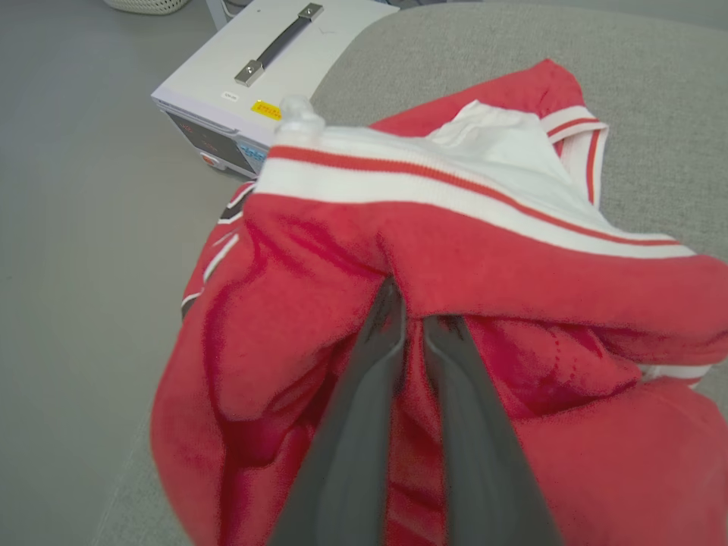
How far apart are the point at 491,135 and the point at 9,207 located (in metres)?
1.03

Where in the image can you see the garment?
(537, 280)

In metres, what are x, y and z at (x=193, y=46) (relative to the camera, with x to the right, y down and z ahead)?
(-0.412, -0.550, 0.904)

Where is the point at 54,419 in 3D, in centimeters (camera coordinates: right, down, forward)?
(-49.5, 23.5, 62.4)

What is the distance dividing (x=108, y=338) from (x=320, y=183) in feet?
2.31

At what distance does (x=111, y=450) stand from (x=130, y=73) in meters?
0.83

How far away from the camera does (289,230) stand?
111 mm

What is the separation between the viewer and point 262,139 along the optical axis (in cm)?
51.3

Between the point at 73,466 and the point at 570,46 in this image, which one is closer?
the point at 570,46

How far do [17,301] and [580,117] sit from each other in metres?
0.94

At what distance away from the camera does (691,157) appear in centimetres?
17.5

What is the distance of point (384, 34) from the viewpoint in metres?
0.29

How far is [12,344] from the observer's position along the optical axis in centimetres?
68.7

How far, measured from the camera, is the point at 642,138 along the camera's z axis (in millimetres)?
186

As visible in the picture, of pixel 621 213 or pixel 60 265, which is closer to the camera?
pixel 621 213

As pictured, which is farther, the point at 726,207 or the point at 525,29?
the point at 525,29

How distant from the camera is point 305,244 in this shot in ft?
0.36

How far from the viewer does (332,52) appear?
0.55 metres
